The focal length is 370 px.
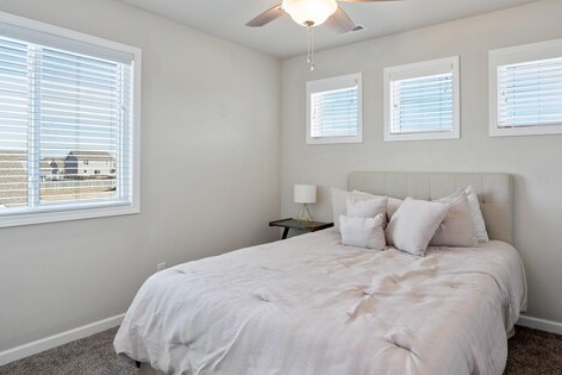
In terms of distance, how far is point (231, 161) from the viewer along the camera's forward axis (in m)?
4.17

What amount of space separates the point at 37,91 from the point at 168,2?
1.22 m

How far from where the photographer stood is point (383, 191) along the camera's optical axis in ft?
11.9

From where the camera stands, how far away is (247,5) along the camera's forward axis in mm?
3095

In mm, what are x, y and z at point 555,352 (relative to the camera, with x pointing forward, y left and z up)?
(2523, -1984, -1194)

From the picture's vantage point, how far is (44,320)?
2.92 m

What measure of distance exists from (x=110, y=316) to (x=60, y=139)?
149 cm

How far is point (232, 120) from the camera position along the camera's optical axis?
4.16 meters

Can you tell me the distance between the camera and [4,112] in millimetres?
2675

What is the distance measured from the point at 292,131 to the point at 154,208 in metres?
1.93

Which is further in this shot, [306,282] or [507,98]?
[507,98]

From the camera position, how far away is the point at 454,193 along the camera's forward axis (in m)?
3.02

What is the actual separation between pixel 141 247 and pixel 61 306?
0.71 metres

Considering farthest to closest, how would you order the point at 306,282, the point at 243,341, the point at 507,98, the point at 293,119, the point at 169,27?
the point at 293,119, the point at 169,27, the point at 507,98, the point at 306,282, the point at 243,341

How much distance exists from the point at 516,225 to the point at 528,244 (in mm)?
178

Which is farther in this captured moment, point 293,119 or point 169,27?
point 293,119

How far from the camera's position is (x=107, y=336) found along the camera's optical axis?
312 centimetres

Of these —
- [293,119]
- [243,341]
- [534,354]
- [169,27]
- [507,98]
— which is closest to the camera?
[243,341]

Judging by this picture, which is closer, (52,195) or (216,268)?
(216,268)

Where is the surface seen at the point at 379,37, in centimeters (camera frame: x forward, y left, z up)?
(373, -104, 158)

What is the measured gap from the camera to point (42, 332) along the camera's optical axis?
2919 mm

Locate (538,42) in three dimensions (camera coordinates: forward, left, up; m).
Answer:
(2.79, -2.12, 1.20)

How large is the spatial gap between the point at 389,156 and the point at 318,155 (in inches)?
36.5
